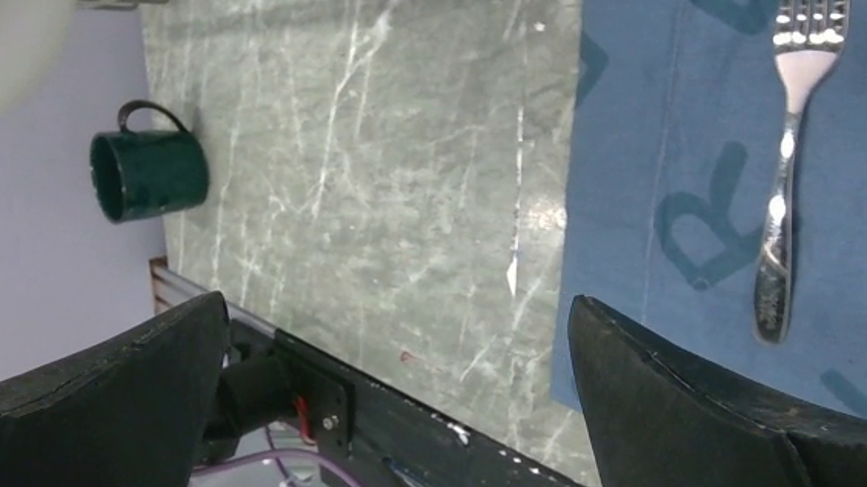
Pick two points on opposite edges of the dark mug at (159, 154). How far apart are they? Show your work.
True size ≈ 10.5 cm
Opposite edges: (92, 171), (198, 145)
Size in the image = √((198 − 92)² + (171 − 145)²) = 109 px
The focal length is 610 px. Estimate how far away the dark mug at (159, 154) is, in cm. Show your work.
Distance from the camera = focal length × true size / size in the image = 610 × 10.5 / 109 = 58.8 cm
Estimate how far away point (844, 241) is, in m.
0.233
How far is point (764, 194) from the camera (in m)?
0.249
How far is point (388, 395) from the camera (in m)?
0.464
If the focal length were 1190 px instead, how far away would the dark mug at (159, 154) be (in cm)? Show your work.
Distance from the camera = focal length × true size / size in the image = 1190 × 10.5 / 109 = 114.6 cm
